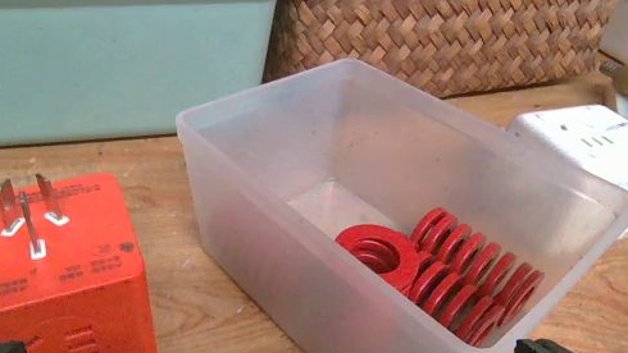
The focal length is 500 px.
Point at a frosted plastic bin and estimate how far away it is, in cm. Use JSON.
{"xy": [283, 258], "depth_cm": 17.5}
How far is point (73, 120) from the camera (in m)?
0.288
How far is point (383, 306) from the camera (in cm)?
13.8
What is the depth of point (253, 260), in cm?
19.7
